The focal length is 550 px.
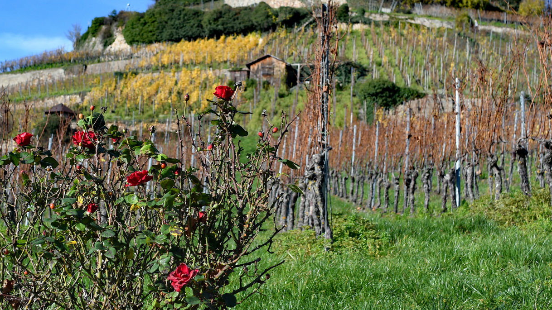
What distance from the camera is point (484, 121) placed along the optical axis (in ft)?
36.3

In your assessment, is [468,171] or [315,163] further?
[468,171]

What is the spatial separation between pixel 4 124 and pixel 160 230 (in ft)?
18.7

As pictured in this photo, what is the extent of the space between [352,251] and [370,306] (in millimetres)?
2401

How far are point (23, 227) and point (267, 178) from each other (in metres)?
1.13

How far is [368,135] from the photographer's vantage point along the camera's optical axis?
1684 centimetres

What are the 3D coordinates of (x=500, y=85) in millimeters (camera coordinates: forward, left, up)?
(10346, -4014, 1270)

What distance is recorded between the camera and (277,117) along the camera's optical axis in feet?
88.6

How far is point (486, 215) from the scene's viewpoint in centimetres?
784

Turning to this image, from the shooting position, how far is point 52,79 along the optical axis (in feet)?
127

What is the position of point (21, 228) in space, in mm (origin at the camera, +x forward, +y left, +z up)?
(2523, 1202, -351)

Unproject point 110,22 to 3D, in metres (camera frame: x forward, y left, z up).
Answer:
(50.36, 15.58, 12.53)

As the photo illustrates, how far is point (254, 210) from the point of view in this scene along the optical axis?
7.29 ft

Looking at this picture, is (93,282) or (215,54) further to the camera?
(215,54)

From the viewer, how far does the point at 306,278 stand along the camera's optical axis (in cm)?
441

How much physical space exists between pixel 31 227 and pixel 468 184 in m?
11.0

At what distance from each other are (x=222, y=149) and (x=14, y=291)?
1060 mm

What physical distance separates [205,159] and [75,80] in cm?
3804

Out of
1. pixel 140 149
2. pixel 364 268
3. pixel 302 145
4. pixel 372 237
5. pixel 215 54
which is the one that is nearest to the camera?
pixel 140 149

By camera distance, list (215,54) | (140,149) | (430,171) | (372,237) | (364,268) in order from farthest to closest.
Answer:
(215,54), (430,171), (372,237), (364,268), (140,149)

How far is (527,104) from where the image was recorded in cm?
2120

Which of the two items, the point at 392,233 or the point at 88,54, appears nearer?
the point at 392,233

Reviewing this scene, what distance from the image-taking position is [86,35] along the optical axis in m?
52.6
